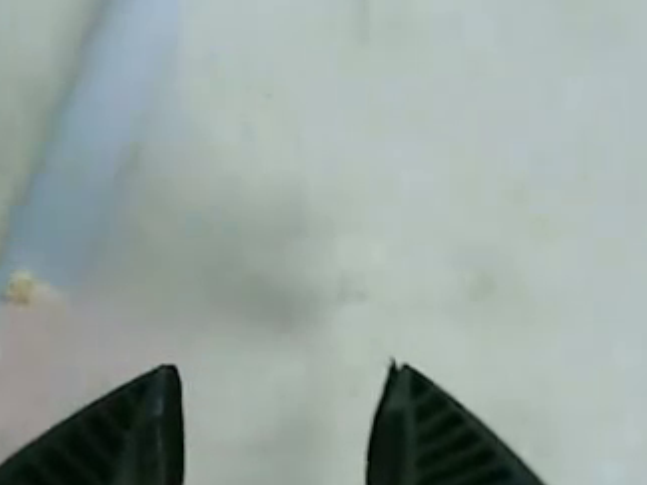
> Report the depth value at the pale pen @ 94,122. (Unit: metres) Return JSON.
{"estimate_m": 0.143}
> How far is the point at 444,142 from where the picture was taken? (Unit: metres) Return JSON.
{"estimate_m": 0.146}
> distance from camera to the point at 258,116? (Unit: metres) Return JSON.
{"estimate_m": 0.144}
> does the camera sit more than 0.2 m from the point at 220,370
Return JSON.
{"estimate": false}
